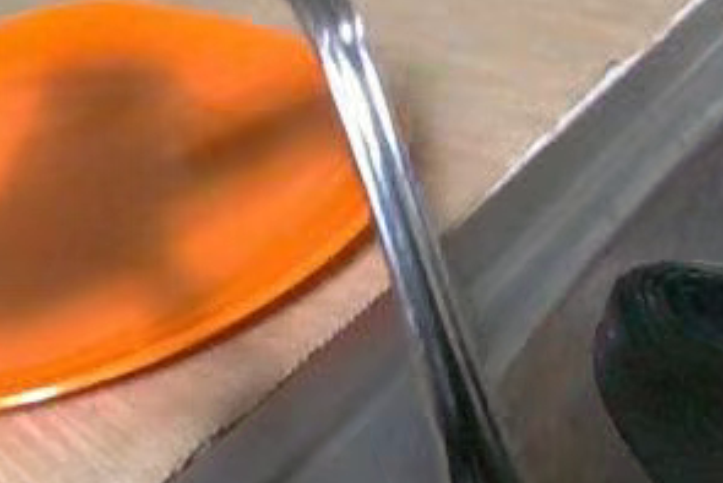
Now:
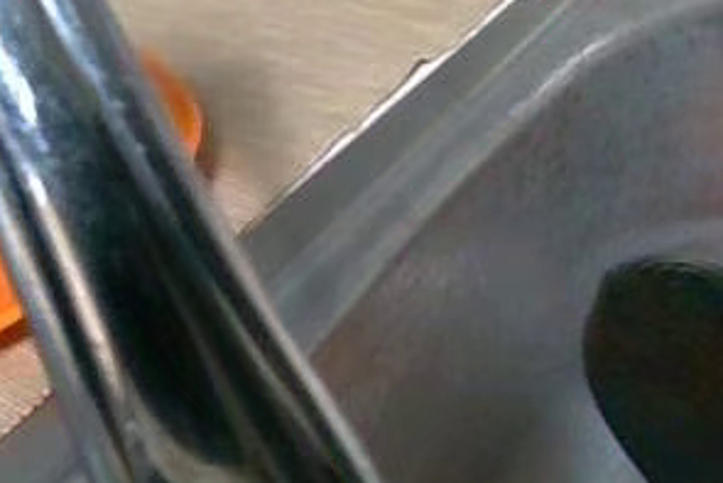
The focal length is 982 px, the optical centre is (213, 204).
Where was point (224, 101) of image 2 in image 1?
[416, 104]
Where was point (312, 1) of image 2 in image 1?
[494, 5]
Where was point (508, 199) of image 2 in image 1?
[704, 198]
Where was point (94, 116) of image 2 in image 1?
moved
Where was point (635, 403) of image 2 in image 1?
on the gripper
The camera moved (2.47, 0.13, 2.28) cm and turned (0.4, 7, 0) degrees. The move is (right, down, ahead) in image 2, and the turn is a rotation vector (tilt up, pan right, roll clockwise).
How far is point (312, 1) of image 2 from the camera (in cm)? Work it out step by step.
Match in image 1: (494, 5)
Lens distortion: small
With the camera's turn undone = (494, 5) rotated by (-0.4, -7, 0) degrees = (368, 17)
Shift in x = 368 - 312 = 56 px
Pixels from centre = 368 - 213 = 155 px
Depth = (focal length * move right - pixels from centre * move ahead) / shift = (982 * 2.47 - 155 * 2.28) / 56 = (2425.54 - 353.4) / 56 = 2072.14 / 56 = 37.0 cm
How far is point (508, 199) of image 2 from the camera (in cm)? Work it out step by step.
Match in image 1: (704, 198)
Lens distortion: small
With the camera's turn undone = (704, 198) rotated by (-0.4, -7, 0) degrees = (562, 205)
Shift in x = 562 - 508 = 54 px
Pixels from centre = 562 - 213 = 349 px
Depth = (focal length * move right - pixels from centre * move ahead) / shift = (982 * 2.47 - 349 * 2.28) / 54 = (2425.54 - 795.72) / 54 = 1629.82 / 54 = 30.2 cm
